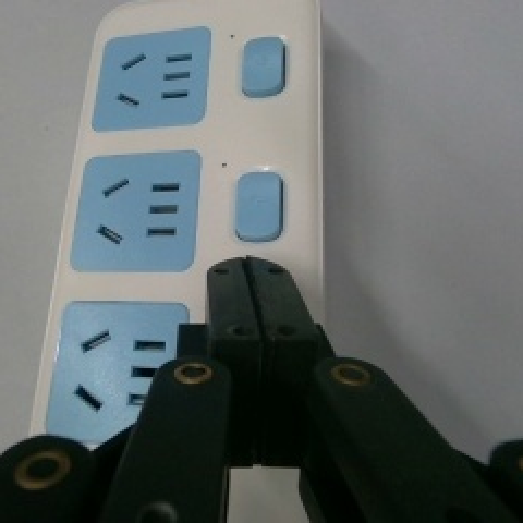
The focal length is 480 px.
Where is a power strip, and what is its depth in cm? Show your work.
Pixel: (195, 188)
Edge pixels: (68, 201), (322, 241)
Span in the image = √((322 - 68)² + (241 - 201)²) = 257 px
Actual span ≈ 7.0 cm
Depth = focal length · actual span / span in the image = 480 · 7.0 / 257 = 13.1 cm
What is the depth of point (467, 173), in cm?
13.8
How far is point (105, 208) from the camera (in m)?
0.129
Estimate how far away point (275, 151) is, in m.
0.122
